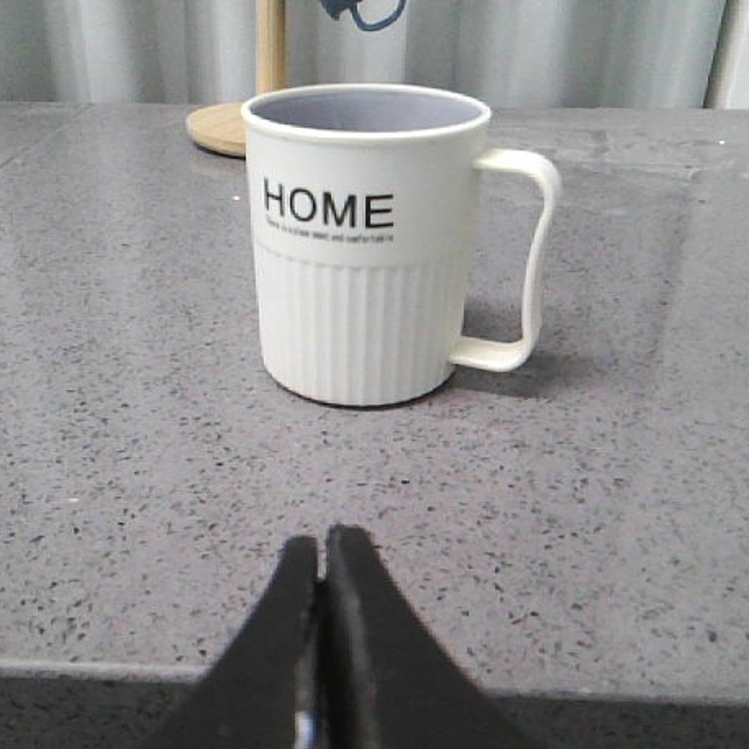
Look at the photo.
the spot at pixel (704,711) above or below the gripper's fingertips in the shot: below
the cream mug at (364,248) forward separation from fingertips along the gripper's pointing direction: 14 cm
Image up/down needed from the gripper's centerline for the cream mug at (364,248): up
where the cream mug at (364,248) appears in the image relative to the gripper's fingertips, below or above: above
